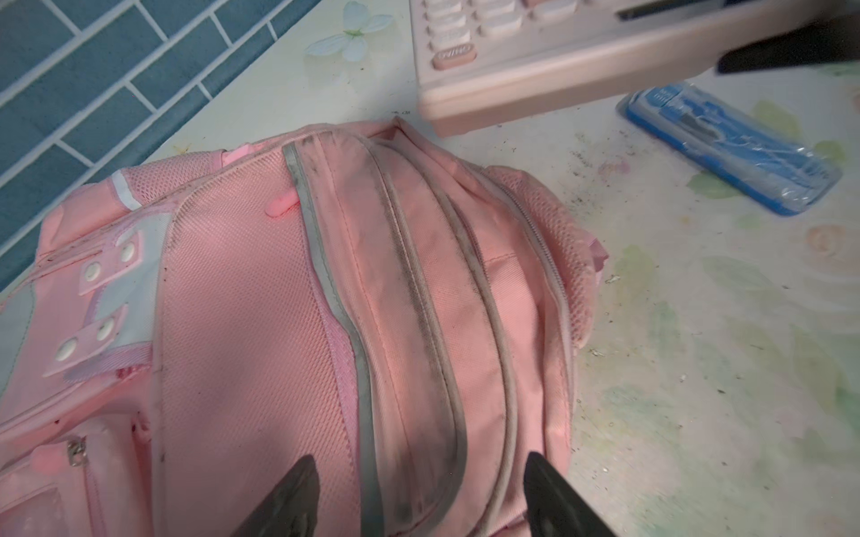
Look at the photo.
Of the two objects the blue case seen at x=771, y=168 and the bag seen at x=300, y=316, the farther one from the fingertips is the blue case.
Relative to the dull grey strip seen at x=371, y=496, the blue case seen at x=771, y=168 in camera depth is farther.
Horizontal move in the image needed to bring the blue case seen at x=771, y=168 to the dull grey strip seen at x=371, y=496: left.
